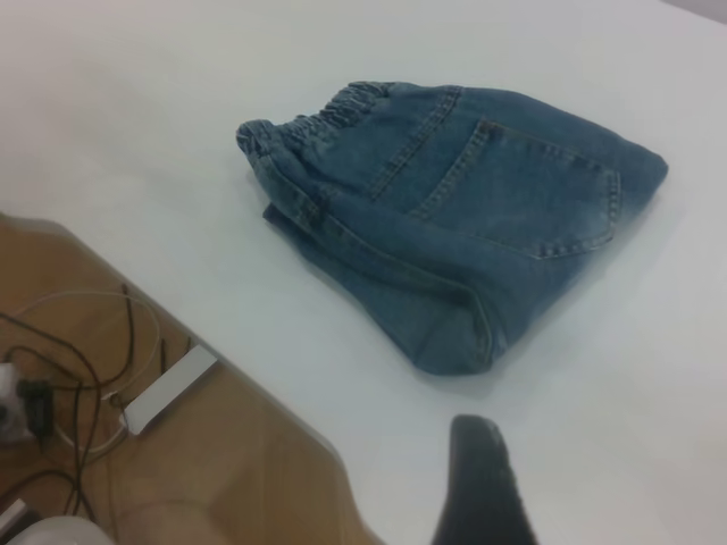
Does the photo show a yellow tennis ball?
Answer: no
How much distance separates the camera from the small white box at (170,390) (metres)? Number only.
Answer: 1.433
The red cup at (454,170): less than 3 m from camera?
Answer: not in frame
